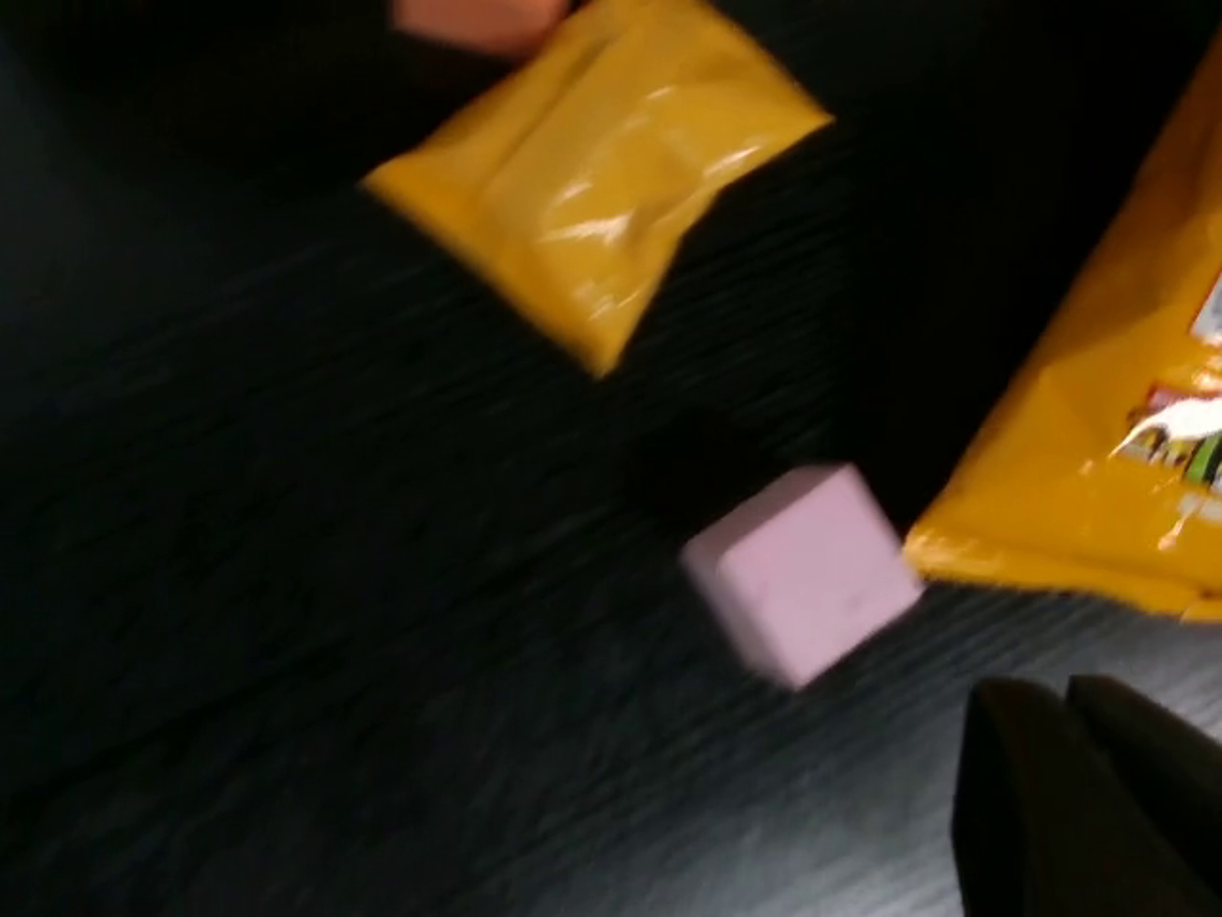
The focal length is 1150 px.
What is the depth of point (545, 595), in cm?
28.4
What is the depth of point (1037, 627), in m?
0.31
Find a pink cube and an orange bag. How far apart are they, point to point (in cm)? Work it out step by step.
Pink cube: at (802, 570), depth ≈ 26.0 cm
Orange bag: at (1108, 440), depth ≈ 27.2 cm
Gap in the image plane ≈ 7.9 cm
Depth gap = 27.2 − 26.0 = 1.2 cm
Straight-line distance = √(gap in the image plane² + depth gap²) = √(7.9² + 1.2²) = 8.0 cm
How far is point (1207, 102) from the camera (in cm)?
29.0
